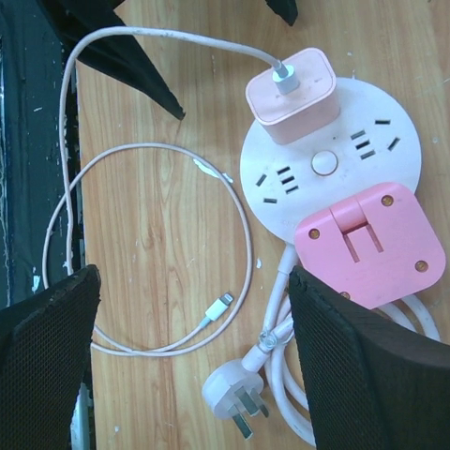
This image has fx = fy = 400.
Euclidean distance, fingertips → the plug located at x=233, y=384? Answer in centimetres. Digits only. 11.5
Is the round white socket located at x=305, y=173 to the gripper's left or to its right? right
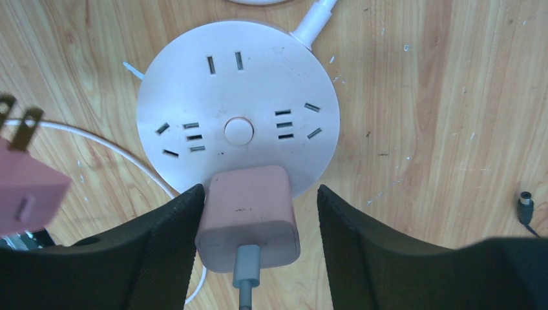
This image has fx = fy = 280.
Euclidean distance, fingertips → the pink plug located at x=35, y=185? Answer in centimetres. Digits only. 9.4
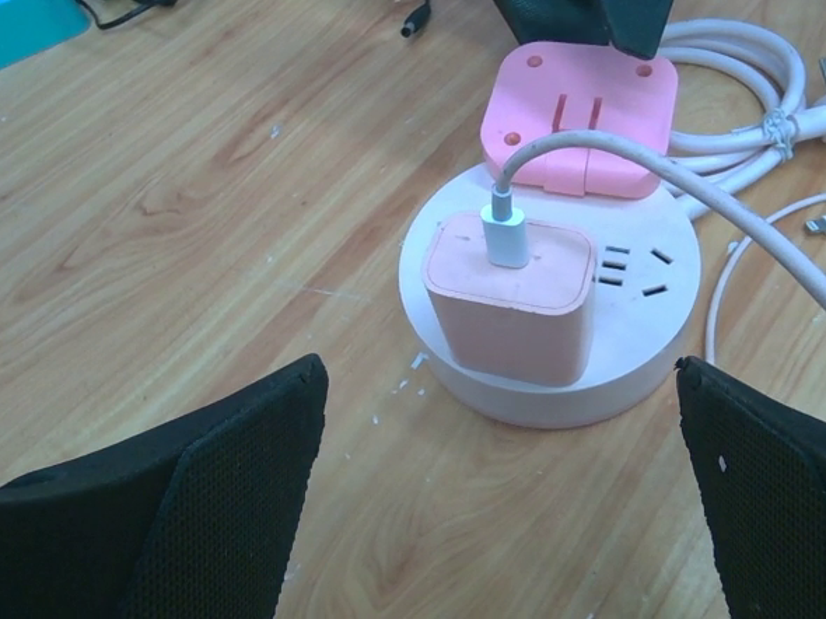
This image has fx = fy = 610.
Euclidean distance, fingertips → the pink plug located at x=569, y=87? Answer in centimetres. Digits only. 12.0
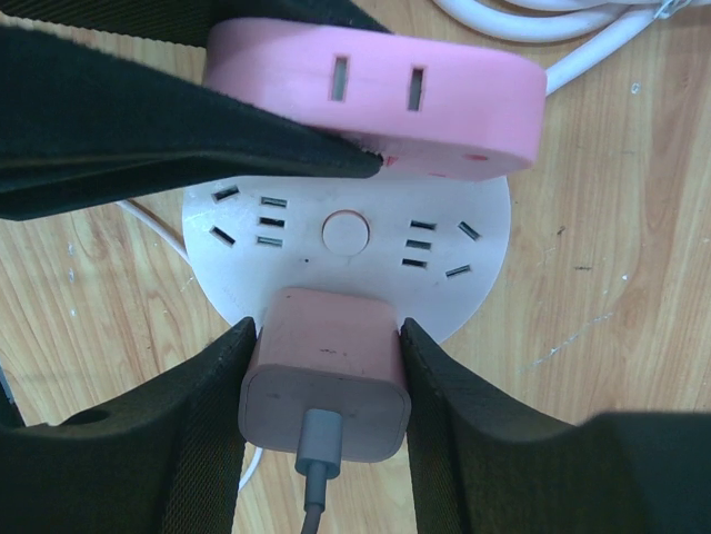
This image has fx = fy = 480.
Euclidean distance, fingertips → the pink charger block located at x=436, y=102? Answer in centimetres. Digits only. 8.8
